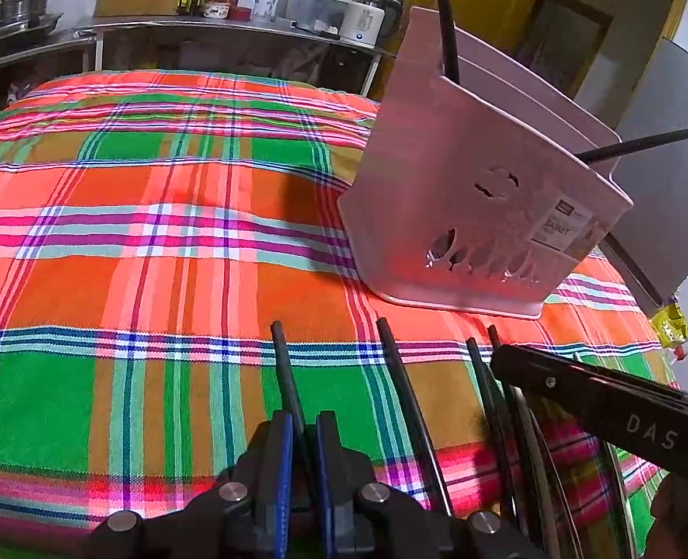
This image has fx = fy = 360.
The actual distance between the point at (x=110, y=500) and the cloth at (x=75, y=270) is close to 100 millimeters.
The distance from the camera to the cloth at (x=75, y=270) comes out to 126 millimeters.
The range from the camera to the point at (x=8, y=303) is 101 millimeters.
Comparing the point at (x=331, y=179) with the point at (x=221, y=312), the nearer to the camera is the point at (x=221, y=312).
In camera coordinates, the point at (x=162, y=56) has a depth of 1086 millimeters.
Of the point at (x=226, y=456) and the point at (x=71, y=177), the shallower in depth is the point at (x=226, y=456).
